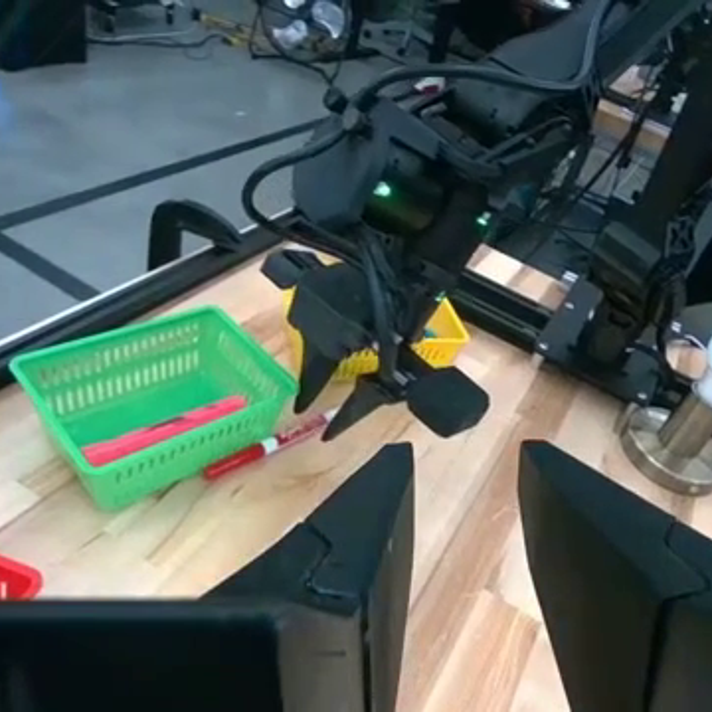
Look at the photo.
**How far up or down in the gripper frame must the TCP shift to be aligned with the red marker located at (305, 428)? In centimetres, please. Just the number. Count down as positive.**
16.1

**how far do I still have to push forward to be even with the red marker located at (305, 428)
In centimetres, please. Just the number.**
35.0

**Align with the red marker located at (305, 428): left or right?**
left

